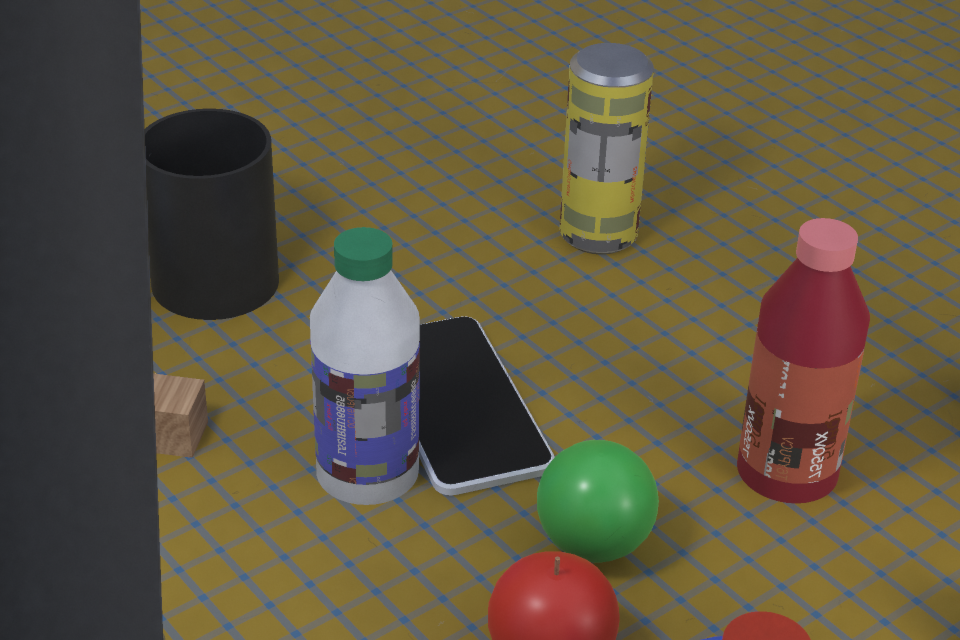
- What distance is the ball located at (597, 500) from the camera at in metres? Number only.
= 0.892
- closest to cam between the bottle located at (365, 374) and the can located at (605, 147)?
= bottle
- The mug located at (211, 214): less than 3 m from camera?
= Yes.
- Depth check: which is nearer the camera, the surface at (34, 520) or the surface at (448, 431)?
= surface at (34, 520)
- what is distance of the surface at (172, 573) to the camera
[metres] Number only.
= 0.919
- Say how much deeper the surface at (252, 145) sits than the surface at (769, 632). [metres] Number only.
= 0.514
